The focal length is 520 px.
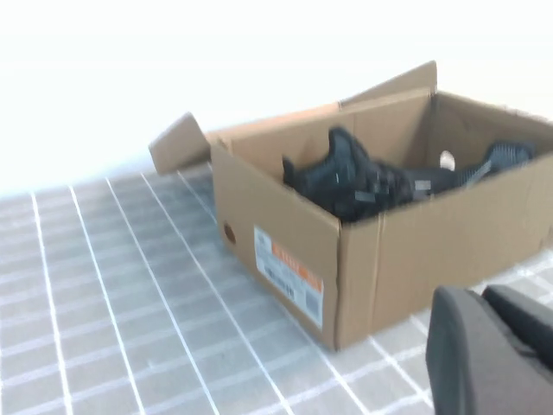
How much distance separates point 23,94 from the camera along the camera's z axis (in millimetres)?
644

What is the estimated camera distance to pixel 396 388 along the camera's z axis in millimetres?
405

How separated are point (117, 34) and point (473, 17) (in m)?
0.570

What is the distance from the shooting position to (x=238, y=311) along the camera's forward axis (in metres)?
0.488

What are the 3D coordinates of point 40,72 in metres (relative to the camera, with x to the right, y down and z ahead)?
(-0.281, -0.178, 0.637)

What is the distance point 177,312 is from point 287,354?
11.6 cm

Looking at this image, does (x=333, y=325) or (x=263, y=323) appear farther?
(x=263, y=323)

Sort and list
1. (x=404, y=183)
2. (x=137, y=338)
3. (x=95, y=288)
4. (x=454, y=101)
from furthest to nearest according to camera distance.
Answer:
(x=454, y=101) > (x=404, y=183) > (x=95, y=288) > (x=137, y=338)

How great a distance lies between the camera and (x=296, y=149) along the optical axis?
586mm

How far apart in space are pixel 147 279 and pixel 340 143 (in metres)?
0.248

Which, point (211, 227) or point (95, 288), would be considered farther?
point (211, 227)

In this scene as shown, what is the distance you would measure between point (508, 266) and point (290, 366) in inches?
9.94

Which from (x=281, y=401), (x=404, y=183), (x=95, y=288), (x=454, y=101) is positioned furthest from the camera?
(x=454, y=101)

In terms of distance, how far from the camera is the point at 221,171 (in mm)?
531

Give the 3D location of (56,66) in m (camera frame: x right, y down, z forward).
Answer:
(-0.263, -0.186, 0.641)

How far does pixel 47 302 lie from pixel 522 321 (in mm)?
496

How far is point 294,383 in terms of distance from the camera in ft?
1.352

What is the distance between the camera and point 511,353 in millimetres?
83

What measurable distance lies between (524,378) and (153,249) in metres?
0.536

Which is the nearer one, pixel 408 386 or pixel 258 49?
pixel 408 386

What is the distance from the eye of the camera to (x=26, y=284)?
1.758 feet

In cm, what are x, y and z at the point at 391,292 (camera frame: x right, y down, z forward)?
(9.9, 6.1, 43.9)

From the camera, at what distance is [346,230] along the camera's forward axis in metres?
0.381
